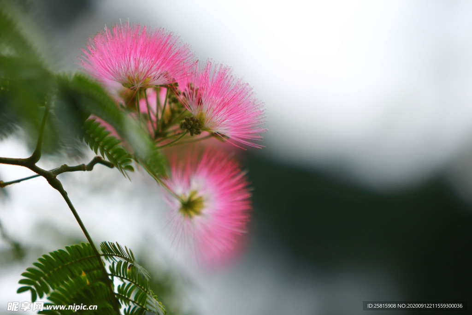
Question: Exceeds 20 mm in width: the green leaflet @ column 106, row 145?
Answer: Nope.

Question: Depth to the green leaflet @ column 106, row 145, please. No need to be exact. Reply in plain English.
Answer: The range from the camera to the green leaflet @ column 106, row 145 is 138 mm.

